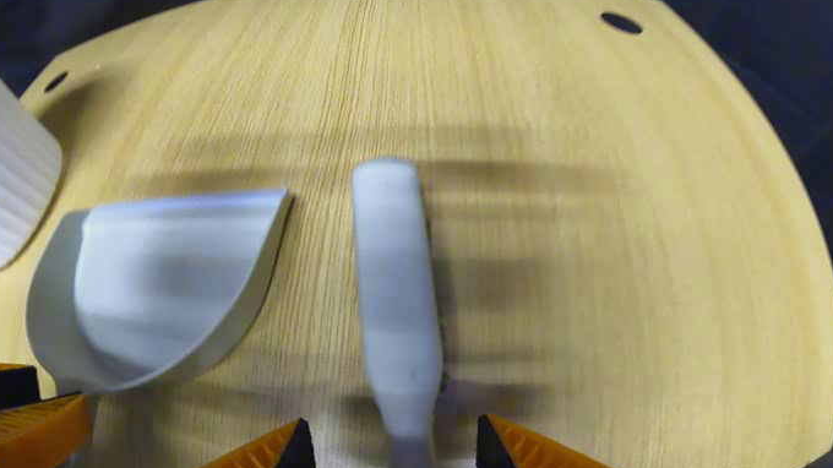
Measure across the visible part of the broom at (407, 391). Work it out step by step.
Physical size: about 3.0 cm
Endpoints: (372, 394), (442, 389)
Size in the image = sqrt((442 - 372)^2 + (394 - 389)^2) = 70 px
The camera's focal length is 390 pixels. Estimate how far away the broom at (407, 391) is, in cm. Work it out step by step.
Depth = focal length * physical size / size in the image = 390 * 3.0 / 70 = 16.7 cm
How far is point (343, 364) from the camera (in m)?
0.202
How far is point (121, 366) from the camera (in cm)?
20.9
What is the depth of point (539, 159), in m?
0.240
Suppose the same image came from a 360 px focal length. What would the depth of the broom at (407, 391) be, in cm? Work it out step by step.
Depth = focal length * physical size / size in the image = 360 * 3.0 / 70 = 15.4 cm
